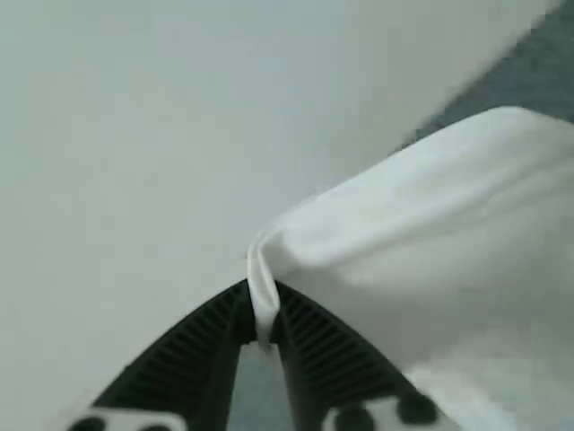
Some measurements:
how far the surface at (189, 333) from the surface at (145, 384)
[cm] Roughly 1.7 cm.
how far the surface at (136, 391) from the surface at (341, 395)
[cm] Roughly 3.7 cm.
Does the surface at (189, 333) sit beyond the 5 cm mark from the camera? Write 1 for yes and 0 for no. 1
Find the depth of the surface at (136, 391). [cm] Roughly 7.2 cm.
